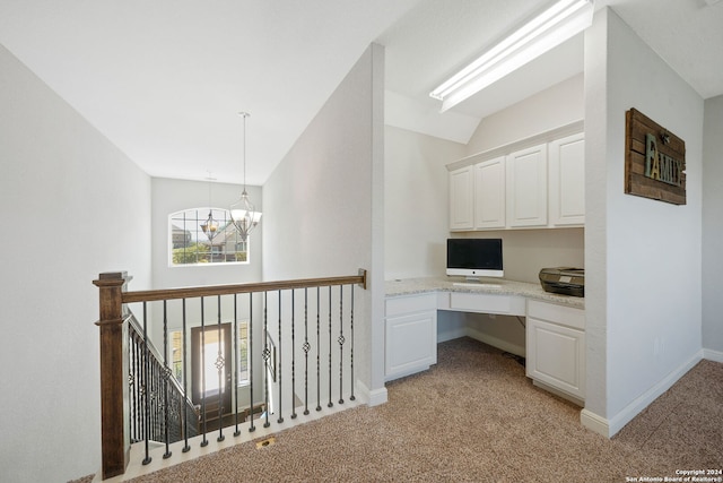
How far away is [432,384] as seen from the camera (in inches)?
96.0

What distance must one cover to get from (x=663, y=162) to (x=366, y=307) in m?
2.65

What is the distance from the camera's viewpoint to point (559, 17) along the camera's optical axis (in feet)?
6.11

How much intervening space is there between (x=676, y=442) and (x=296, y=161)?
450 centimetres

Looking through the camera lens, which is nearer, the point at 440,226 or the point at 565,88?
the point at 565,88

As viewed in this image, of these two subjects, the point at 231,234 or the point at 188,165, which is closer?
the point at 188,165

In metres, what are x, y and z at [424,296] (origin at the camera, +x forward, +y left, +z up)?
(2.57, -0.59, -0.52)

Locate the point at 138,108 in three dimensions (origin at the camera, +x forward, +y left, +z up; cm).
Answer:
(293, 240, 144)

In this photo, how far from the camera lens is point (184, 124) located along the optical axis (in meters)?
3.39

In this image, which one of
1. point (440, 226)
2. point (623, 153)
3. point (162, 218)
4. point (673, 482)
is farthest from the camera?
point (162, 218)

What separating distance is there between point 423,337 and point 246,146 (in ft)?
12.2

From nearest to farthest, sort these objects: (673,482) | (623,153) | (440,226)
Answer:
(673,482), (623,153), (440,226)

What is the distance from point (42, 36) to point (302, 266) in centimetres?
296

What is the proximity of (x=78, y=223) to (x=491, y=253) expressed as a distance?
4.33 metres

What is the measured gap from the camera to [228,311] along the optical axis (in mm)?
7117

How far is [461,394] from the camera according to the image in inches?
89.1

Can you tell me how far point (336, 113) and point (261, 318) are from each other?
19.4 ft

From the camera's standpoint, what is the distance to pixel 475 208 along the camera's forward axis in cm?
322

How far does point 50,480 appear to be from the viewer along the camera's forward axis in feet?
6.89

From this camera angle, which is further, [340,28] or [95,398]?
[95,398]

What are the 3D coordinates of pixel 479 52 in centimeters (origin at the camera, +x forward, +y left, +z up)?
(224, -97, 155)

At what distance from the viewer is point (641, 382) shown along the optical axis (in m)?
2.02

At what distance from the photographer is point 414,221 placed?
3377 mm
